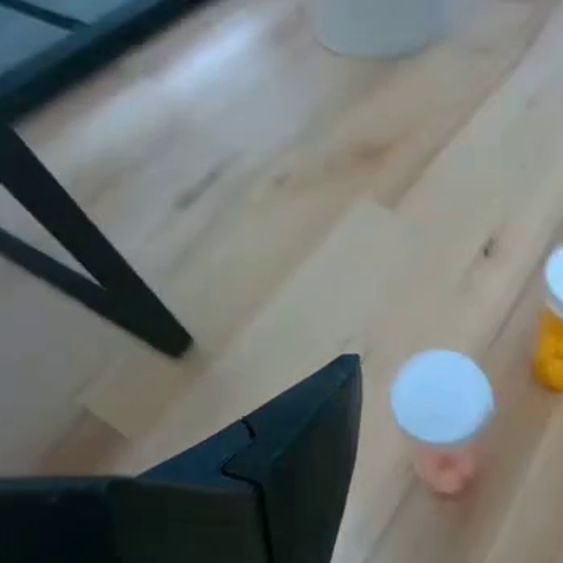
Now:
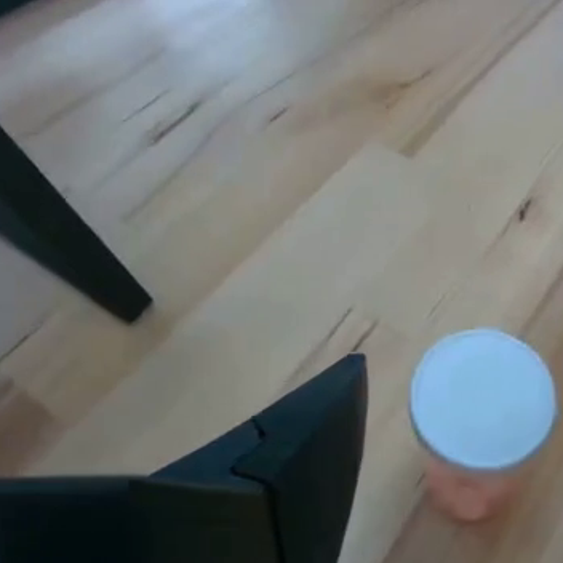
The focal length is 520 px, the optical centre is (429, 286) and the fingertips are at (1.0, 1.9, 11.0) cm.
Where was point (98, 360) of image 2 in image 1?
[154, 391]
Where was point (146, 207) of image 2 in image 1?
[182, 261]
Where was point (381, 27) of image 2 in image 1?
[366, 99]
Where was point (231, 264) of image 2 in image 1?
[253, 306]
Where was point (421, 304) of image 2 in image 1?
[405, 332]
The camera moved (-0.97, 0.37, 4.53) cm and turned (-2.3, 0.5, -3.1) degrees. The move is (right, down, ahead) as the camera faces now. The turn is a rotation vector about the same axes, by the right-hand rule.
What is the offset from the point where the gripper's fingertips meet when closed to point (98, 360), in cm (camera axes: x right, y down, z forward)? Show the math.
In image 1: (154, 391)
Lens distortion: small
With the camera's turn undone = (154, 391) rotated by (2.3, -0.5, 3.1) degrees = (145, 355)
Parallax in x = 145 - 98 = 47 px
Pixels from centre = 145 - 429 = -284 px
Depth = (focal length · move right - pixels from centre · move ahead) / parallax = (520 · (-0.97) - (-284) · 4.53) / 47 = (-504.4 - (-1286.52)) / 47 = 782.12 / 47 = 16.6 cm
Right of the camera ≈ -10.7 cm
Down from the camera ≈ 2.4 cm
From the fingertips = (right, down, depth) - fingertips = (-10.7, 2.4, 16.6) - (1.0, 1.9, 11.0) = (-11.7, 0.5, 5.6) cm
Would the fingertips close on that exact spot? no
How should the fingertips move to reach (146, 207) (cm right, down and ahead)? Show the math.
In image 1: (182, 261)
Lens distortion: small
With the camera's turn undone = (182, 261) rotated by (2.3, -0.5, 3.1) degrees = (178, 226)
Parallax in x = 178 - 146 = 32 px
Pixels from centre = 178 - 429 = -251 px
Depth = (focal length · move right - pixels from centre · move ahead) / parallax = (520 · (-0.97) - (-251) · 4.53) / 32 = (-504.4 - (-1137.03)) / 32 = 632.63 / 32 = 19.8 cm
Right of the camera = (x - centre x) · depth / focal length = (146 - 429) · 19.8 / 520 = -10.8 cm
Down from the camera = (y - centre y) · depth / focal length = (207 - 286) · 19.8 / 520 = -3.0 cm
From the fingertips = (right, down, depth) - fingertips = (-10.8, -3.0, 19.8) - (1.0, 1.9, 11.0) = (-11.8, -4.9, 8.8) cm
Would the fingertips close on that exact spot? no
